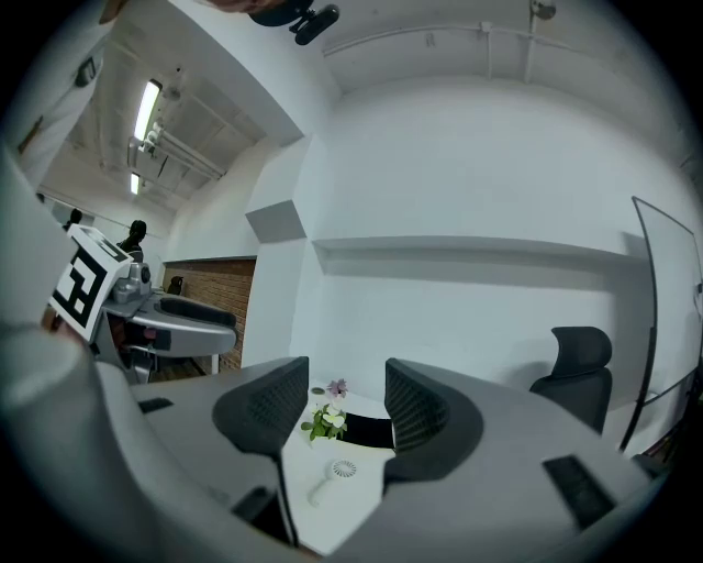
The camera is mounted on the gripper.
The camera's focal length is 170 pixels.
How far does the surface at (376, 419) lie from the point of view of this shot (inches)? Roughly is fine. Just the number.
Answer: 19
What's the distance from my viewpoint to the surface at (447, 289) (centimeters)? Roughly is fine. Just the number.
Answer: 67
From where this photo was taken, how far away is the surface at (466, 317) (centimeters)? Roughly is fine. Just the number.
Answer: 61
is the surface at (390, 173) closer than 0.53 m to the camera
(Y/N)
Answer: N.
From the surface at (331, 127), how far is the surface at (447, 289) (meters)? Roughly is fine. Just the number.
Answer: 1.39
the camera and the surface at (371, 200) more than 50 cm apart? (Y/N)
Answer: Y.
